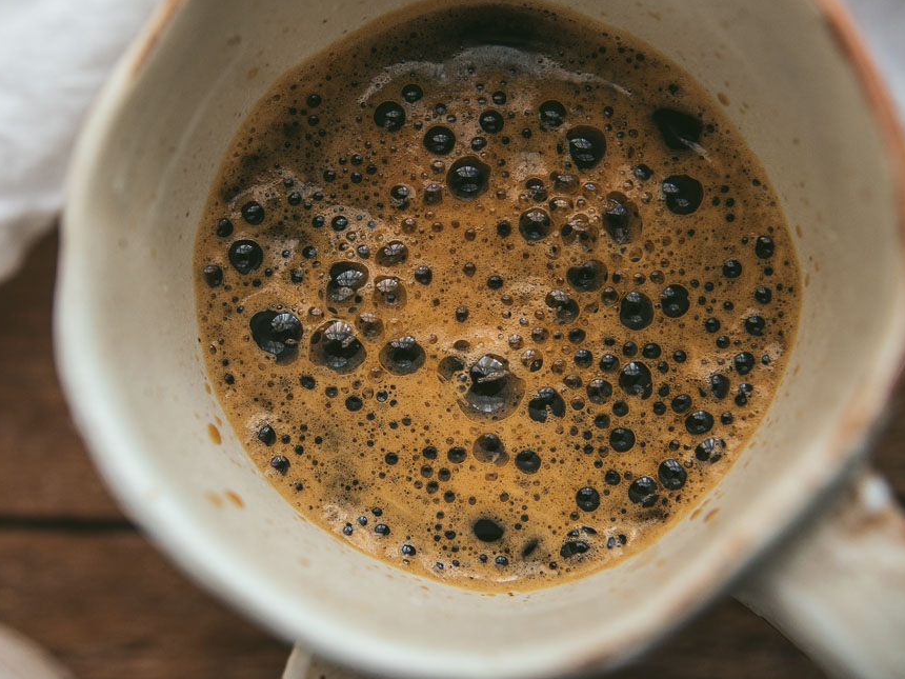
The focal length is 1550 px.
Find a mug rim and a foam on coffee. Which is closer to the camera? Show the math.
Mug rim: pixel (689, 580), depth ~ 14.2 cm
Foam on coffee: pixel (493, 293), depth ~ 19.8 cm
Compare the depths: 14.2 < 19.8
Answer: mug rim
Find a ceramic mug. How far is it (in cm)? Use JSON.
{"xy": [784, 115], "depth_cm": 17.3}
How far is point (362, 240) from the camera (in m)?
0.200
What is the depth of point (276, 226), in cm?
19.6
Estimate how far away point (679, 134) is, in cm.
19.3
